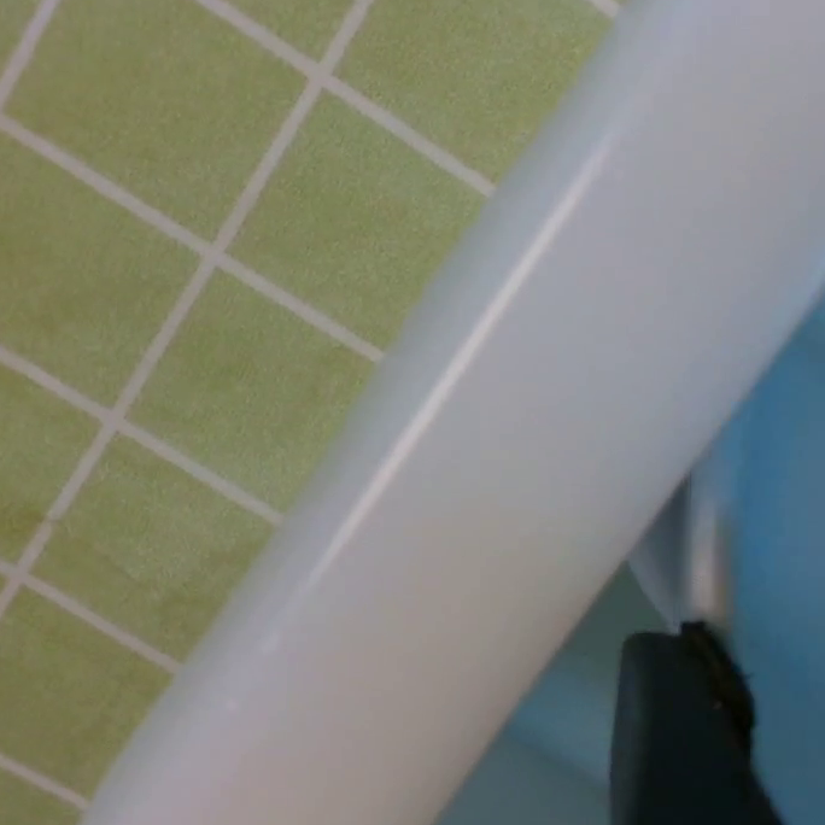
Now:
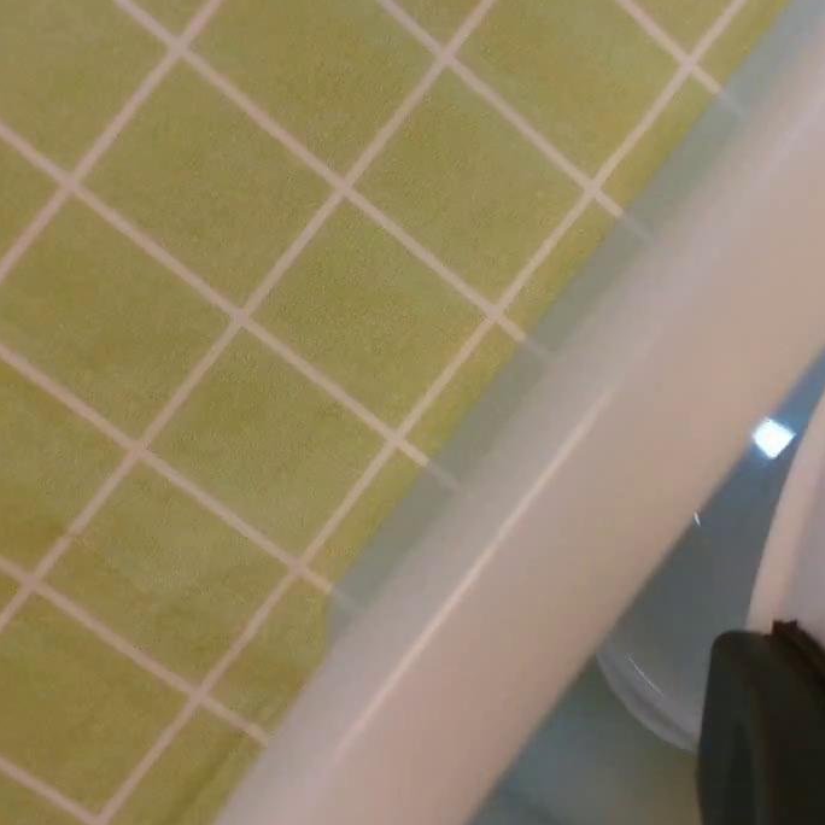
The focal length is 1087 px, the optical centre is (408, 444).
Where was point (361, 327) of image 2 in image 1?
[360, 251]
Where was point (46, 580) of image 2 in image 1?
[33, 572]
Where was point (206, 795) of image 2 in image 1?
hidden
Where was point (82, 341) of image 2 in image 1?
[32, 301]
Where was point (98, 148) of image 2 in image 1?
[16, 64]
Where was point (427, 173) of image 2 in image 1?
[426, 43]
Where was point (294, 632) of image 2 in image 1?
hidden
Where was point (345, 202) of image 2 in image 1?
[325, 94]
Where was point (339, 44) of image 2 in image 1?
out of view
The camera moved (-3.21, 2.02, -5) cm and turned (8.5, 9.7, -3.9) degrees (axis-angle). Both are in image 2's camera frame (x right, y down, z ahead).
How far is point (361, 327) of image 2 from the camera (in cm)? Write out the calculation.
Same point in image 1: (360, 251)
Lens distortion: small
Corrected for the turn = (360, 251) rotated by (-8.5, -9.7, 3.9) degrees = (182, 403)
Disparity in x = 182 - 361 = -179 px
Pixels from centre = 182 - 408 = -226 px
Depth = (focal length * move right - pixels from centre * move ahead) / disparity = (1087 * (-3.21) - (-226) * (-5)) / (-179) = (-3489.27 - 1130) / (-179) = -4619.27 / (-179) = 25.8 cm
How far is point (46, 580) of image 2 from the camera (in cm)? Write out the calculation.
Same point in image 1: (33, 572)
Lens distortion: small
Corrected for the turn = (33, 572) rotated by (-8.5, -9.7, 3.9) degrees = (-218, 721)
Disparity in x = -218 - 46 = -264 px
Pixels from centre = -218 - 408 = -626 px
Depth = (focal length * move right - pixels from centre * move ahead) / disparity = (1087 * (-3.21) - (-626) * (-5)) / (-264) = (-3489.27 - 3130) / (-264) = -6619.27 / (-264) = 25.1 cm
